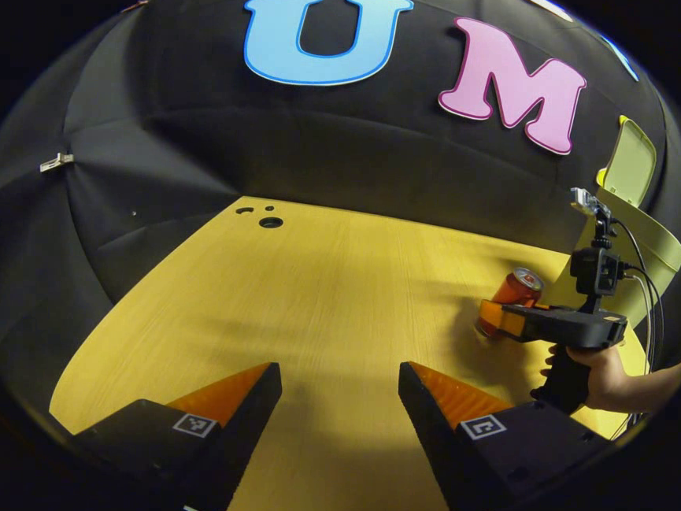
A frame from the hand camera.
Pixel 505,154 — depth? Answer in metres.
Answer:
Around 0.438 m
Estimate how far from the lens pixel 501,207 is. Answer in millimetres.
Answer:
Around 542 mm
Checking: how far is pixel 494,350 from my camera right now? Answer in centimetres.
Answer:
Around 31.3 cm
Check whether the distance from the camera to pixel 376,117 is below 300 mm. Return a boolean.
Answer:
False
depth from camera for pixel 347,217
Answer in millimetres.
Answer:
Around 634 mm
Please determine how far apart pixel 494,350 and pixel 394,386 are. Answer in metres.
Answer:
Around 0.184 m
